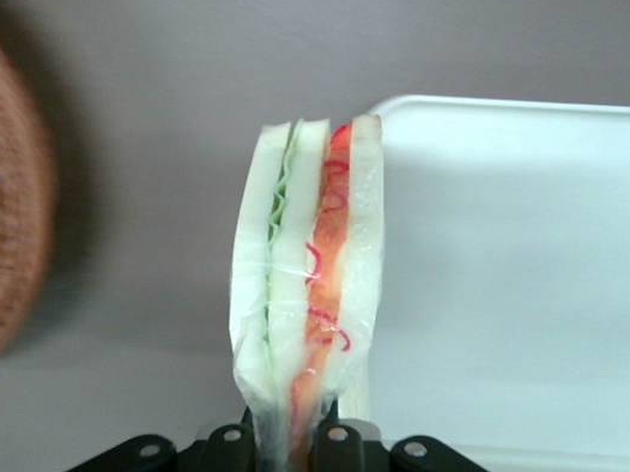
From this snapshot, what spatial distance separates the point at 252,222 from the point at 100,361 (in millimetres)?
263

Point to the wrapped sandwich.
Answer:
(308, 303)

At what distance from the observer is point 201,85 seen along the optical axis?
282mm

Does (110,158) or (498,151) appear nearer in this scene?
(498,151)

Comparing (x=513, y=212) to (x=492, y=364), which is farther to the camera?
(x=492, y=364)

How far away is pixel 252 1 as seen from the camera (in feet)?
0.87

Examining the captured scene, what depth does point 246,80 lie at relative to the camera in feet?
0.91

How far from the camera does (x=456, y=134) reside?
27.3 cm

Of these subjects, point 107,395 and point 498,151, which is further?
point 107,395

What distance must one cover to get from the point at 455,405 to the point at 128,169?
0.28 metres

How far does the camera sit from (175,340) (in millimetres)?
337

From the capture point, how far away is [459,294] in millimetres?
303

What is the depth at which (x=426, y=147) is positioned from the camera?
0.907ft

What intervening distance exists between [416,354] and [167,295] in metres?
0.18

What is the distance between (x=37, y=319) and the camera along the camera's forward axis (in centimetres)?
34.2

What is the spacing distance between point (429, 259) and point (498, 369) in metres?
0.10

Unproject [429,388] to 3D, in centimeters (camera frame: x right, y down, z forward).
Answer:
(8.2, 10.9, 32.6)

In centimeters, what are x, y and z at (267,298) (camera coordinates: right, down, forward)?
(-1.4, 1.8, 13.6)
